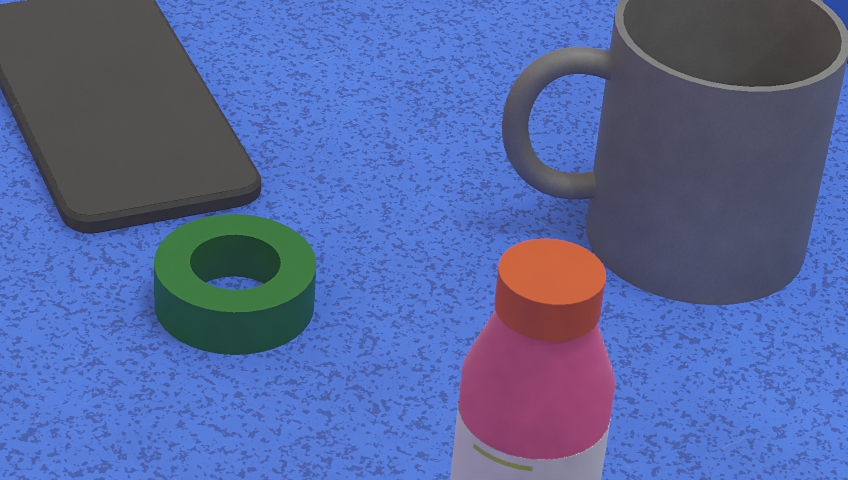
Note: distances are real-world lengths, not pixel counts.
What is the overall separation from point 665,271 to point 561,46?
0.175 m

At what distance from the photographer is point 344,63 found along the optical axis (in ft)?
3.012

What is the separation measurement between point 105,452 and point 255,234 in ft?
0.357

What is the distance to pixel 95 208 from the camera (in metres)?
0.810

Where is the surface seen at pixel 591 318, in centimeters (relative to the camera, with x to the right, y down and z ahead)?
(4.6, 2.2, 60.3)

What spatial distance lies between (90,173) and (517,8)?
229 mm

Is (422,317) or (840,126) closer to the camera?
(422,317)

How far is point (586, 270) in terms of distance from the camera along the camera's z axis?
1.991ft

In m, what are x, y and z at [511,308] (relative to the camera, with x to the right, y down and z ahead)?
(0.024, 0.019, 0.601)

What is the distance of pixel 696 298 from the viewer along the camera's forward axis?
800 millimetres

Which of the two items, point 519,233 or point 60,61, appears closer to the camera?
point 519,233

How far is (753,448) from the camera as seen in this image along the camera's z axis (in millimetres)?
740

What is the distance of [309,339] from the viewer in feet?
2.527

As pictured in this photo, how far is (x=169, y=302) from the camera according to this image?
0.759m

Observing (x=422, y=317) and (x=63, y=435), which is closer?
(x=63, y=435)

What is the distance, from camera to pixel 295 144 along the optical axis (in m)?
0.867

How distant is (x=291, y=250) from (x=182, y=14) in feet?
0.651

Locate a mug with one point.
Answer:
(696, 146)
